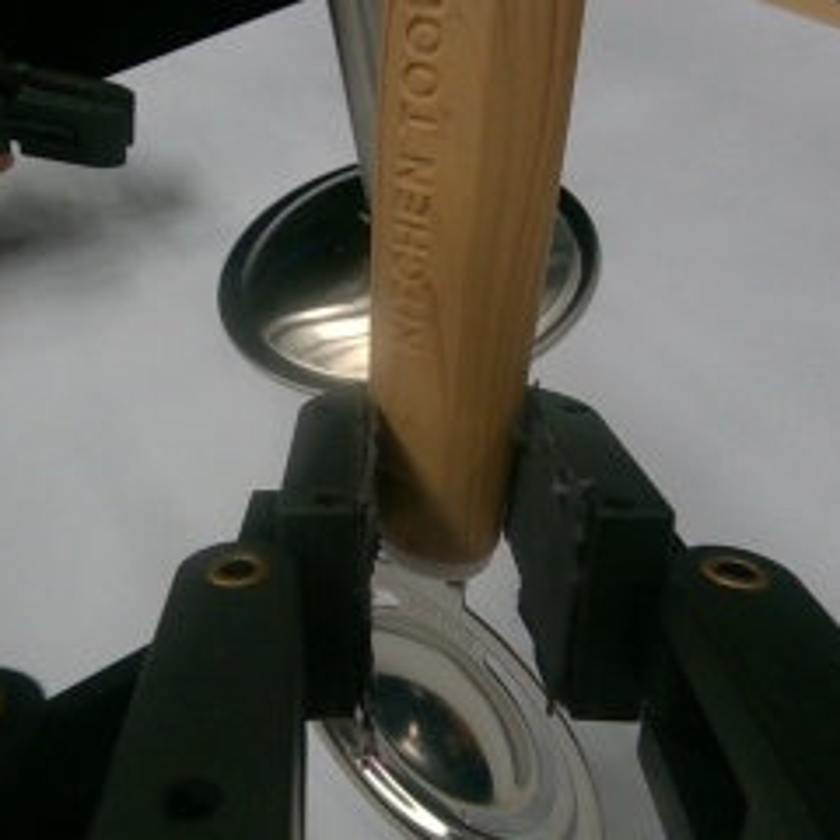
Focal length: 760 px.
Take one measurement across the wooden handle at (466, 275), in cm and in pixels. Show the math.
Real size ≈ 2.0 cm
Opposite edges: (371, 264), (542, 285)
Size in pixels = √((542 - 371)² + (285 - 264)²) = 172 px
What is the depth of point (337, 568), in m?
0.077
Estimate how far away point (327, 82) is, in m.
0.404
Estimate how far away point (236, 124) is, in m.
0.391
